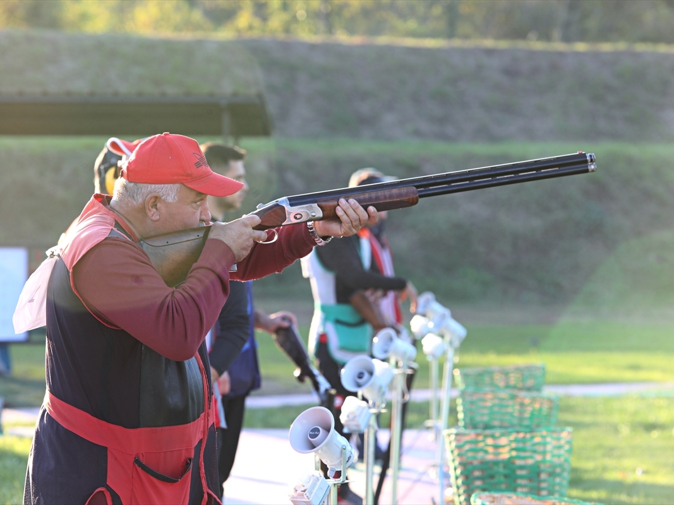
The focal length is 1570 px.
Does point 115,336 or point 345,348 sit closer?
point 115,336

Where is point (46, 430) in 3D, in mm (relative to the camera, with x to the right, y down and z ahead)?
(-843, 516, 4542)

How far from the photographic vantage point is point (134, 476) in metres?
4.43

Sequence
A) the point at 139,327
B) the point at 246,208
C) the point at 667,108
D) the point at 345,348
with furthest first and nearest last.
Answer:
1. the point at 667,108
2. the point at 246,208
3. the point at 345,348
4. the point at 139,327

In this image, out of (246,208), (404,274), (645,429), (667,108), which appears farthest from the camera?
(667,108)

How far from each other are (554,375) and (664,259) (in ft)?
84.7

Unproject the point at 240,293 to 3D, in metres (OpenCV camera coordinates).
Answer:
(-0.48, 0.20, 7.81)

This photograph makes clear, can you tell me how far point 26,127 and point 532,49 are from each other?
1656 inches

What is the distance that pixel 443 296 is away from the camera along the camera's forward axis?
4450 cm

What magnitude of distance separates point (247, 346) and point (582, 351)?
66.9 ft

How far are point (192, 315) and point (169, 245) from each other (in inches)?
19.2

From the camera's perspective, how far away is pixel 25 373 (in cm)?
2215

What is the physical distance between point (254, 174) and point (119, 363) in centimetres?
4449

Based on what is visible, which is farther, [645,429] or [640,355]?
[640,355]

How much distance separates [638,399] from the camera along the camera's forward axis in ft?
61.6

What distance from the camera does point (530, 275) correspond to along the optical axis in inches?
1864

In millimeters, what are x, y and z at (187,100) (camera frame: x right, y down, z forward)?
(-2167, -2208, 22669)

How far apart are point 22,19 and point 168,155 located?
7240 cm

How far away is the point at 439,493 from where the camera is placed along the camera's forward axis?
10321 mm

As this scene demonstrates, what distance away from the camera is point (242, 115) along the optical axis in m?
25.0

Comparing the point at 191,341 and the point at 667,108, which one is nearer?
the point at 191,341

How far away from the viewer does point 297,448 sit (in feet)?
17.7

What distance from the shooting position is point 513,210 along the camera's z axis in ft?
162
